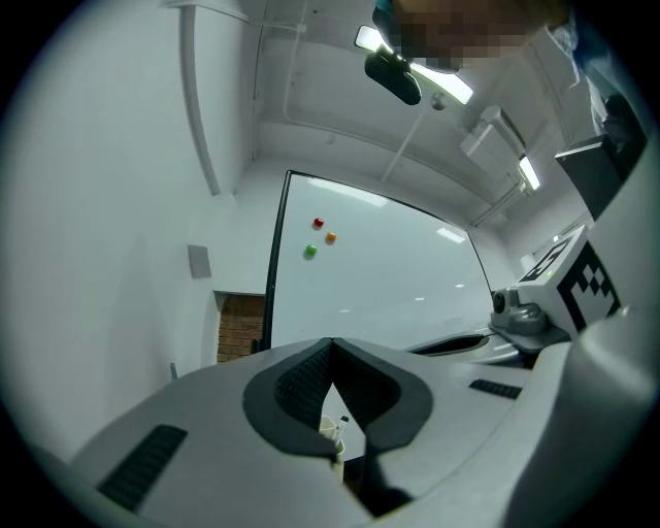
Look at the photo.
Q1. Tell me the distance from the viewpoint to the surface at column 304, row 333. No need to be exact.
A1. I'd estimate 32 centimetres.

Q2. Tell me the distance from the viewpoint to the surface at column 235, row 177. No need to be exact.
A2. I'd estimate 122 centimetres.

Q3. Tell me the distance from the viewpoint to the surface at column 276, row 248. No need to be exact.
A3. I'd estimate 38 centimetres.

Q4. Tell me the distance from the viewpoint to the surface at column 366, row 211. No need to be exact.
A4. I'd estimate 56 centimetres.

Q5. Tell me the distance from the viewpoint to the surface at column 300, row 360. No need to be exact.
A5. I'd estimate 7 centimetres.

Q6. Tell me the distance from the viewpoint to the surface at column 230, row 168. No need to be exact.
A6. I'd estimate 107 centimetres.

